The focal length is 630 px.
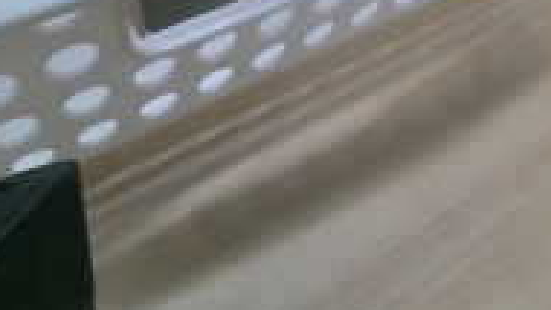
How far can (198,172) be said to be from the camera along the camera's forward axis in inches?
6.01

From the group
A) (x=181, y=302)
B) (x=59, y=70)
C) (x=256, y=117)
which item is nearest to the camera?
(x=59, y=70)

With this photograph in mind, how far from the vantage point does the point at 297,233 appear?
148 mm

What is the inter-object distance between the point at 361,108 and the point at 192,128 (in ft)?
0.143

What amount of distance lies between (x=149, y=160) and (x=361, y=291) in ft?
0.192

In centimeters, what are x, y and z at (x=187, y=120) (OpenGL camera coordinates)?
(-2.2, 0.9, -15.8)

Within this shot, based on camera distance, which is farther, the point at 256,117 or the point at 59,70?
the point at 256,117

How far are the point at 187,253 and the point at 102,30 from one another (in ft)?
0.193

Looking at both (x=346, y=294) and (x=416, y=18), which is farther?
(x=416, y=18)

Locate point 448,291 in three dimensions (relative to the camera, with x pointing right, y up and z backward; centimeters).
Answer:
(4.0, -3.2, -14.5)

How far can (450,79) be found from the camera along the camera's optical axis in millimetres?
170

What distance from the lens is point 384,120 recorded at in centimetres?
16.3

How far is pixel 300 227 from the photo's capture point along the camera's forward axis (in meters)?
0.149

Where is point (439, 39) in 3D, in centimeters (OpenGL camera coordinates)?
(4.7, 3.3, -17.6)

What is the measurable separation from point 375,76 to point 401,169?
0.028 m

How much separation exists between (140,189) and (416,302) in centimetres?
6.9

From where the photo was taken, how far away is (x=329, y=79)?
167 mm

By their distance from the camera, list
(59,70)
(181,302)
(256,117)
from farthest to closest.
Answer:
(256,117), (181,302), (59,70)

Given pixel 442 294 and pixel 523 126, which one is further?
pixel 523 126

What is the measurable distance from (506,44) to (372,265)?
79mm

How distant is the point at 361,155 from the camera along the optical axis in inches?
6.23

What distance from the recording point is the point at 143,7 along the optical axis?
0.087 metres

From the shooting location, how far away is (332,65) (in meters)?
0.169
